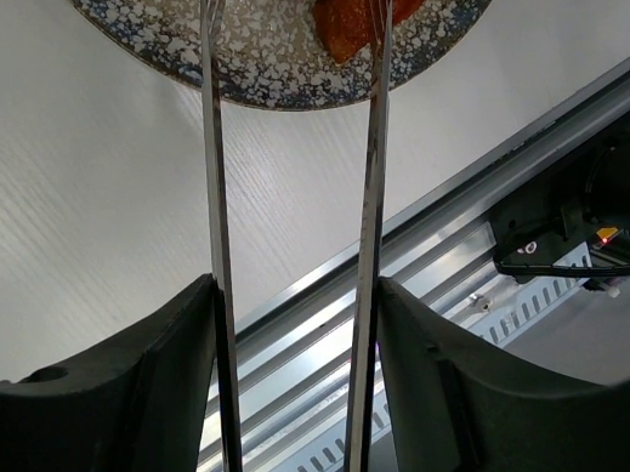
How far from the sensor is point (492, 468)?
63mm

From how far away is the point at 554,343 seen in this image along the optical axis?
1.343 feet

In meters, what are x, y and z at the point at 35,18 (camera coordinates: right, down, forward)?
(-0.123, -0.095, 0.202)

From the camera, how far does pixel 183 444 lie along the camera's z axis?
105 mm

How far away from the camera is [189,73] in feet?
0.701

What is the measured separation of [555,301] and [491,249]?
91mm

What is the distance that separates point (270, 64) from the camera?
9.23 inches

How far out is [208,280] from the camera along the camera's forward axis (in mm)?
138

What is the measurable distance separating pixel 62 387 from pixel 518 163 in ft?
1.078

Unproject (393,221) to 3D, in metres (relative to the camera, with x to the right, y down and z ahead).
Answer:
(0.051, -0.010, 0.308)

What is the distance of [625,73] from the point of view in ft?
1.127

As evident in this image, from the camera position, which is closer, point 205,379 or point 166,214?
point 205,379

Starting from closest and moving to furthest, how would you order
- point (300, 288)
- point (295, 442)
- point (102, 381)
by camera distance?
point (102, 381) < point (300, 288) < point (295, 442)

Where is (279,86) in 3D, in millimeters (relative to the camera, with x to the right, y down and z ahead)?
(-18, -75, 235)

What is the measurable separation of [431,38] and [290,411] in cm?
25.1

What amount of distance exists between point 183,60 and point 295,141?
7.5 cm

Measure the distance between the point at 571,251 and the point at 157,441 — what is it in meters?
0.369

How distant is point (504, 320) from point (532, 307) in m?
0.028

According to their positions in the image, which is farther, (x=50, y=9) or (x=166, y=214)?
(x=166, y=214)

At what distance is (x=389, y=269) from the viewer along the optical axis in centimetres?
31.7

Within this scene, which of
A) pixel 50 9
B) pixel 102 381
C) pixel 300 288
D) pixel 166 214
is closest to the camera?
pixel 102 381

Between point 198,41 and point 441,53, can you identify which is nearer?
point 198,41

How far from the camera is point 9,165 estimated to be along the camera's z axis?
0.216 metres
